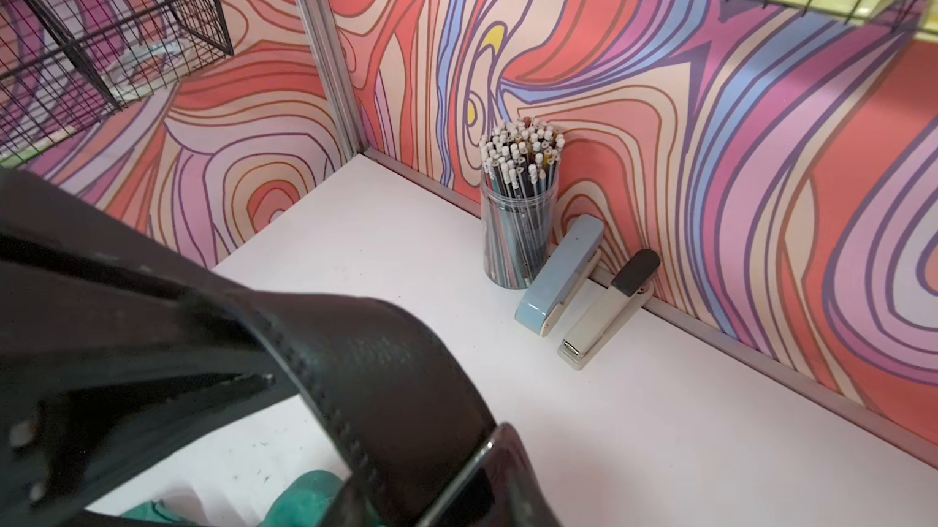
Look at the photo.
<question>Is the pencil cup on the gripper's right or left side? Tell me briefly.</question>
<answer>The answer is right.</answer>
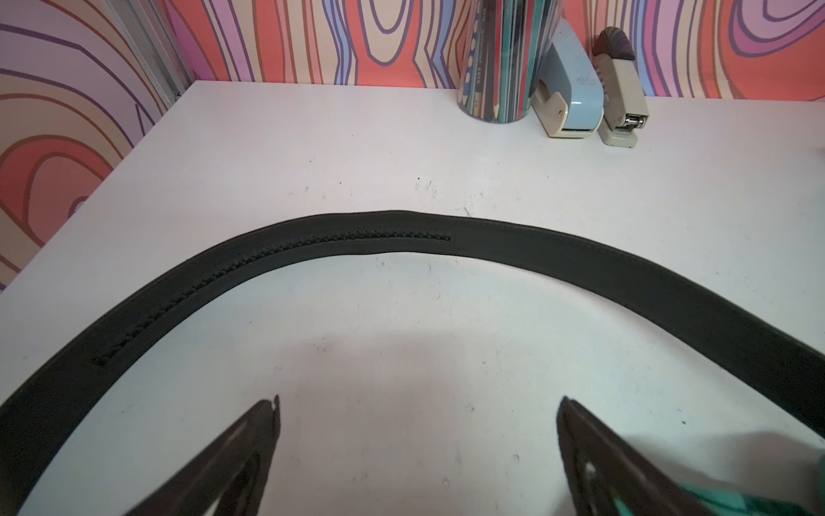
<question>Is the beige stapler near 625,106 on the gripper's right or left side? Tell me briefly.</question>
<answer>The answer is right.</answer>
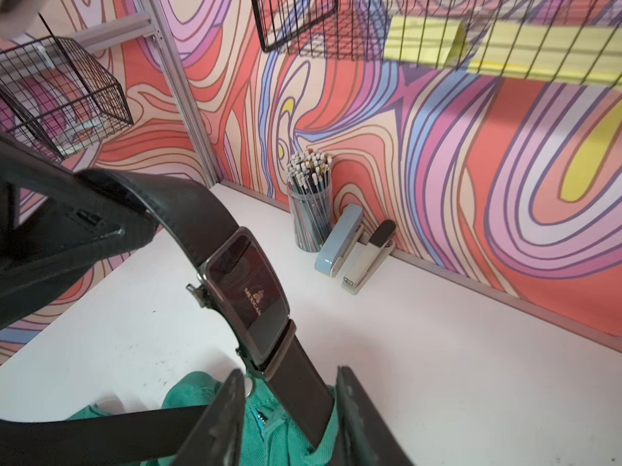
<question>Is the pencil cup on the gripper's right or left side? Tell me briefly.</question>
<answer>The answer is right.</answer>
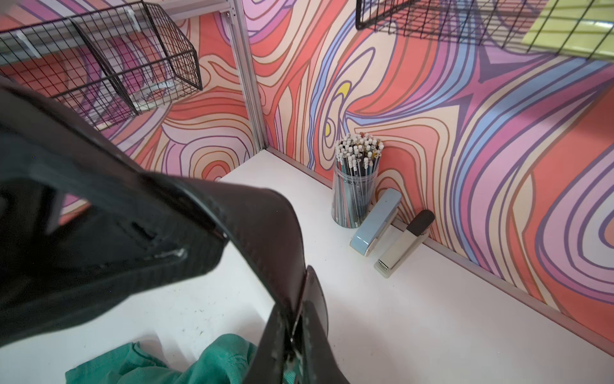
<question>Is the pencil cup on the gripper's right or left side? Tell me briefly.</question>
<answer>The answer is right.</answer>
